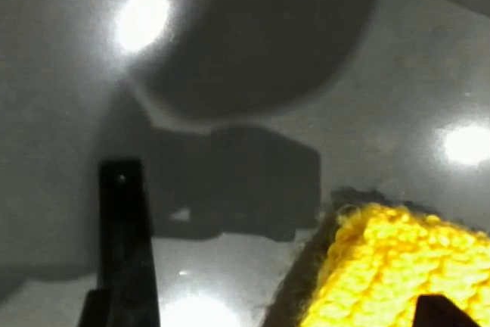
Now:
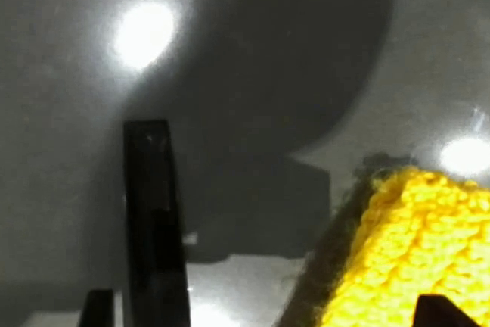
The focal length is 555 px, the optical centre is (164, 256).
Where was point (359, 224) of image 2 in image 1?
[325, 257]
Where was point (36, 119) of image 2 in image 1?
[13, 160]
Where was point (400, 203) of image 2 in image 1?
[362, 240]
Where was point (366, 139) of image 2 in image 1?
[333, 175]
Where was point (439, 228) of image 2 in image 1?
[399, 264]
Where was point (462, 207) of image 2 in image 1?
[422, 244]
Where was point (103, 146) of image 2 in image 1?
[78, 185]
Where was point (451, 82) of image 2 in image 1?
[416, 119]
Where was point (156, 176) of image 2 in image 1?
[129, 214]
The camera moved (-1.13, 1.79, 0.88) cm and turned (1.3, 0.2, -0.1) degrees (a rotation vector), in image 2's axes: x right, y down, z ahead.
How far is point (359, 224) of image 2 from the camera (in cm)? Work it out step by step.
In image 1: (325, 257)
Lens distortion: small
Corrected for the turn = (325, 257) rotated by (-1.3, -0.2, 0.1) degrees = (323, 270)
Parallax in y = 270 - 224 = 46 px
Pixels from centre = 270 - 256 = 14 px
Depth = (focal length * move down - pixels from centre * move ahead) / parallax = (555 * 1.79 - 14 * 0.88) / 46 = (993.45 - 12.32) / 46 = 981.13 / 46 = 21.3 cm
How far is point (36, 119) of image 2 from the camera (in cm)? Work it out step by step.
In image 1: (13, 160)
Lens distortion: small
Corrected for the turn = (13, 160) rotated by (-1.3, -0.2, 0.1) degrees = (12, 173)
Parallax in y = 173 - 119 = 54 px
Pixels from centre = 173 - 256 = -83 px
Depth = (focal length * move down - pixels from centre * move ahead) / parallax = (555 * 1.79 - (-83) * 0.88) / 54 = (993.45 - (-73.04)) / 54 = 1066.49 / 54 = 19.7 cm
